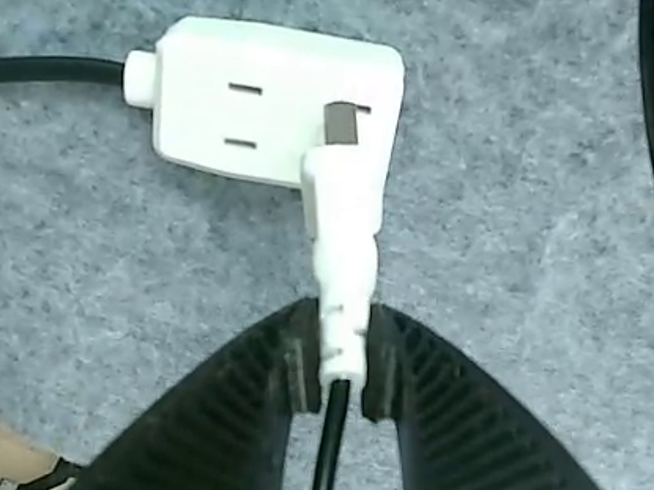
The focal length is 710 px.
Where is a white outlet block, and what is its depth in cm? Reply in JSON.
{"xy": [238, 93], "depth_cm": 15.0}
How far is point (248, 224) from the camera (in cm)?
18.7
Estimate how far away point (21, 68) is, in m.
0.164
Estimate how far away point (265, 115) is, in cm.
15.1
